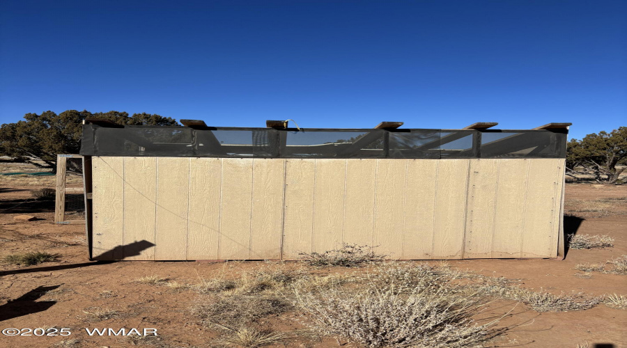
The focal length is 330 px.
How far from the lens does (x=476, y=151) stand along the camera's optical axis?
6.03 metres

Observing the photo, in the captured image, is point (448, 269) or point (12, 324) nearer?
point (12, 324)

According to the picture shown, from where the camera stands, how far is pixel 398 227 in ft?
19.7

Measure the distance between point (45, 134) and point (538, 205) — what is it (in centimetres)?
1820

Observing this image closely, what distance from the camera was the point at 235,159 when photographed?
19.1ft

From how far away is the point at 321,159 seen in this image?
593cm

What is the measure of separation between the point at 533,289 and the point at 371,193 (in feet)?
8.86

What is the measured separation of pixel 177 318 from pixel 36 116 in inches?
689

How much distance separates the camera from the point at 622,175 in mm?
33125

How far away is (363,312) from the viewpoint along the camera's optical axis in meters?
3.01

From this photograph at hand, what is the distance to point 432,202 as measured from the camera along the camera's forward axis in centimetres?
603

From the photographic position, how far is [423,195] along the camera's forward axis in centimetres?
602

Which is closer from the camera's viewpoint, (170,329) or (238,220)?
(170,329)

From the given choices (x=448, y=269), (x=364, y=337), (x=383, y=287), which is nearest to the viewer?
(x=364, y=337)

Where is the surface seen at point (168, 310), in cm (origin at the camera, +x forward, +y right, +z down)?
(371, -161, 152)

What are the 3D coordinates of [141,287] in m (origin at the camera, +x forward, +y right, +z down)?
(4.47, -2.29, 1.52)

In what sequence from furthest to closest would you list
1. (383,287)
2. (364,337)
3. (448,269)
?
(448,269) > (383,287) > (364,337)

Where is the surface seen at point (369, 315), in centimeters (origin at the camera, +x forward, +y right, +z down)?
(294, 49, 125)

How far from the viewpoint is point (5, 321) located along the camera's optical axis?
339cm

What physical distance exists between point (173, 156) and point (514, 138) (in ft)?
20.0

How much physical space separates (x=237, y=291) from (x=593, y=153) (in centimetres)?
2969

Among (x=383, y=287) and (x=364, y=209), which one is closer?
(x=383, y=287)

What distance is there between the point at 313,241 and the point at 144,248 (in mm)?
2909
